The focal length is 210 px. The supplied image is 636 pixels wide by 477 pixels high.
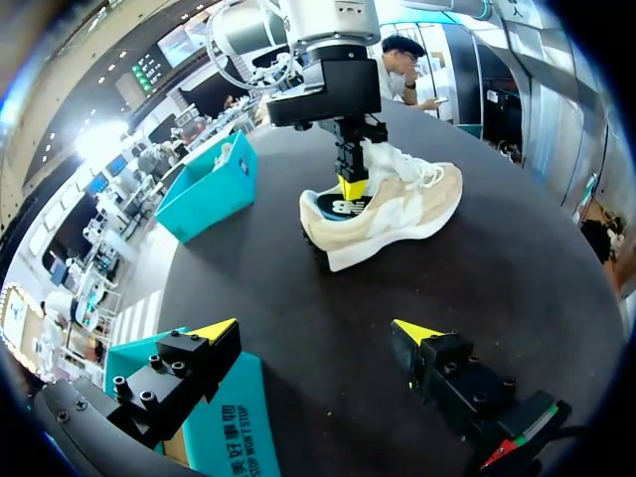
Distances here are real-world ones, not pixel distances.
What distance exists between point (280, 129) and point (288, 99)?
90.9cm

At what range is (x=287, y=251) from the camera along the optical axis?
1.285ft

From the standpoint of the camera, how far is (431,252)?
28.1cm

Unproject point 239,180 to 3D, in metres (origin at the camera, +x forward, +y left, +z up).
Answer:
(0.514, 0.201, 0.167)

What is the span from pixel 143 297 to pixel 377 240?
9.807ft

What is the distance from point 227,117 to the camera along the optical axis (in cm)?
313.3

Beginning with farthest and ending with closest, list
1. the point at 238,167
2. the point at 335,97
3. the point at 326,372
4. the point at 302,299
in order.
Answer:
the point at 238,167 > the point at 302,299 > the point at 326,372 > the point at 335,97

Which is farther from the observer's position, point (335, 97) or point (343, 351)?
point (343, 351)

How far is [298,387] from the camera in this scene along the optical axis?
0.760 ft

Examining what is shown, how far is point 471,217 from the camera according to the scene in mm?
283

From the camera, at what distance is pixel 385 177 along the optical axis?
25.8 cm

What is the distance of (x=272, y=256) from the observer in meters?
0.398

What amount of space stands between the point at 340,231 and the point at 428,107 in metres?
1.253

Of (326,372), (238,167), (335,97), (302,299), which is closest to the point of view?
(335,97)

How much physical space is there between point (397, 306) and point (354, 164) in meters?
0.187

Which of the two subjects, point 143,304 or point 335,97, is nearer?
point 335,97

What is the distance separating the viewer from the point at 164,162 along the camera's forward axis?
4.669 m

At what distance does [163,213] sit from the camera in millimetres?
494

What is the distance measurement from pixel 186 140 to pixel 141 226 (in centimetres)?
277.2

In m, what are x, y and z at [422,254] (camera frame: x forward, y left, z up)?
(0.284, -0.159, -0.017)

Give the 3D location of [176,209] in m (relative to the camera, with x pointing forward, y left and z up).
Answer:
(0.500, 0.398, 0.098)

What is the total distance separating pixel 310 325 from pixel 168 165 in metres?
6.689

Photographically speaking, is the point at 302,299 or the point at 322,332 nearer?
the point at 322,332
